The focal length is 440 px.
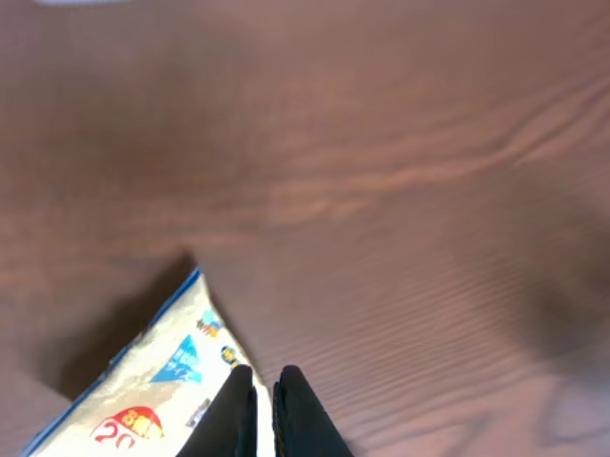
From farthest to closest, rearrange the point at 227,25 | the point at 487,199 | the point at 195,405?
1. the point at 487,199
2. the point at 227,25
3. the point at 195,405

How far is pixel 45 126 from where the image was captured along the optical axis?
0.905 ft

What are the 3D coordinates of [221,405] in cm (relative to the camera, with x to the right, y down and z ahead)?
(-1.4, 3.0, 7.3)

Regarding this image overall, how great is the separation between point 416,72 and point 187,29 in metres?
0.191

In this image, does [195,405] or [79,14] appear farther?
[79,14]

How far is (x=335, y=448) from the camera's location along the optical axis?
0.062 metres

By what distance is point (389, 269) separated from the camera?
33.8cm

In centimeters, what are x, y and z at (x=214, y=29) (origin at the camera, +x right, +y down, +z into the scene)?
(-6.8, -15.0, 33.0)

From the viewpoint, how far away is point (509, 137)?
401 mm

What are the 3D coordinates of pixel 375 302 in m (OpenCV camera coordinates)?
(0.051, 0.054, 0.329)

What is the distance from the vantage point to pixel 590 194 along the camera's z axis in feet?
1.372

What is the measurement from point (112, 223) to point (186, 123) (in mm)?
87

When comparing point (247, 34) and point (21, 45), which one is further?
point (247, 34)

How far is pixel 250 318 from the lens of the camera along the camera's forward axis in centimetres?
29.6

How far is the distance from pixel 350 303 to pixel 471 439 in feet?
0.441

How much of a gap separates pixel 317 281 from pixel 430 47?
231 millimetres

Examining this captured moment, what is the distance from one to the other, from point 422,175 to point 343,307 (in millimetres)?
126

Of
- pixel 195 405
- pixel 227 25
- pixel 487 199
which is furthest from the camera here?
pixel 487 199

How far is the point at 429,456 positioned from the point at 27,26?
0.408 m

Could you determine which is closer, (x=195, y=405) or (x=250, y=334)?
(x=195, y=405)

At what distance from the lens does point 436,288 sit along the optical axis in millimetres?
347

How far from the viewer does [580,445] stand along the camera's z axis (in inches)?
14.20

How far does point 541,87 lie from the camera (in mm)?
426
